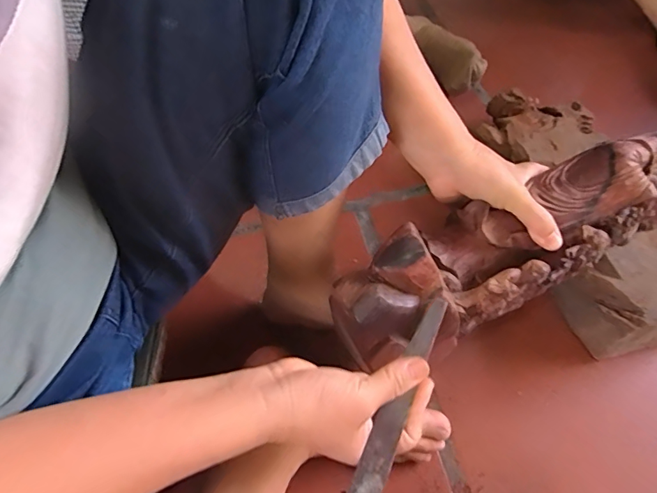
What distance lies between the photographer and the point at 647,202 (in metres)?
0.391

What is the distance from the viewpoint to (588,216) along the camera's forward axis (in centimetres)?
38.7

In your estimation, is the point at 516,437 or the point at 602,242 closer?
the point at 602,242

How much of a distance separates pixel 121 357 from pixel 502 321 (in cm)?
40.4

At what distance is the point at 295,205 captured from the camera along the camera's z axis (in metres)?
0.334

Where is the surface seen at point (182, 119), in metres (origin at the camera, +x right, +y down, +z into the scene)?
(-0.081, -0.070, 0.256)

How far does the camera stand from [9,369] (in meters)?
0.270

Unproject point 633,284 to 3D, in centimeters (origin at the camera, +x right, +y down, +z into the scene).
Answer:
(30.4, 3.8, 44.5)

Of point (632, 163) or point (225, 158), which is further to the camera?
point (632, 163)

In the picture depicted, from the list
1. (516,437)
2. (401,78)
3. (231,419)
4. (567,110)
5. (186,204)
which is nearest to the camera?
(231,419)

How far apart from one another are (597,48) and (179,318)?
2.715 feet

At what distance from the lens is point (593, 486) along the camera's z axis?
0.432m

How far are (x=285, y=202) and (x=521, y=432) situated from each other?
1.137 feet

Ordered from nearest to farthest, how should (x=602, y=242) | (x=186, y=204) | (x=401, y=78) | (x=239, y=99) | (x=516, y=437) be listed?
(x=239, y=99) → (x=186, y=204) → (x=401, y=78) → (x=602, y=242) → (x=516, y=437)

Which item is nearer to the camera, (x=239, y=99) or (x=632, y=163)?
(x=239, y=99)

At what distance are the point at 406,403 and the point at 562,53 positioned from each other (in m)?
0.765

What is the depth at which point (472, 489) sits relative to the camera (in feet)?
1.430

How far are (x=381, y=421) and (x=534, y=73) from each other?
2.450ft

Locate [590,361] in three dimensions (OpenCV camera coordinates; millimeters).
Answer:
(291, 127, 498)

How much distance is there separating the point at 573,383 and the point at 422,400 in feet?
0.866

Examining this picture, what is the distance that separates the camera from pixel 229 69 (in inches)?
9.14

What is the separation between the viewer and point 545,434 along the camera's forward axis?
1.507ft

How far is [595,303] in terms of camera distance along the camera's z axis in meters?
0.452
